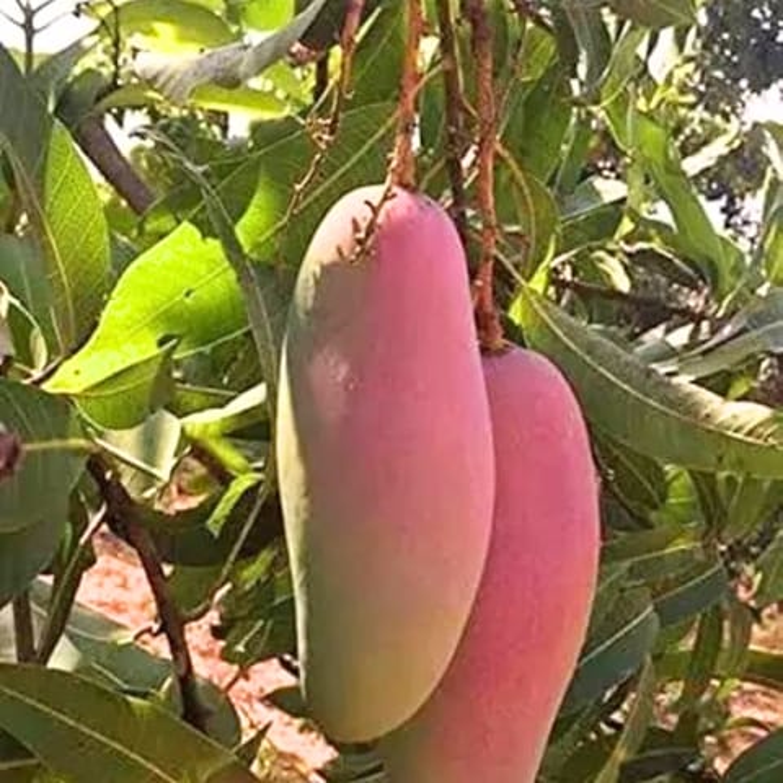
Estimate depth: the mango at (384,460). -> Approximately 1.02 metres.
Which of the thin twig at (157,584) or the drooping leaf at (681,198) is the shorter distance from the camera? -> The thin twig.
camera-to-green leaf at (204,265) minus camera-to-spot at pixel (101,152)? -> Approximately -0.33 metres.
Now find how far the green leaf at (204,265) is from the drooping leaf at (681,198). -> Approximately 0.42 metres.
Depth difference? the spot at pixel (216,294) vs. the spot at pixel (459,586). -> Approximately 0.27 metres.
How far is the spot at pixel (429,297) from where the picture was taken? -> Approximately 1.04 metres.
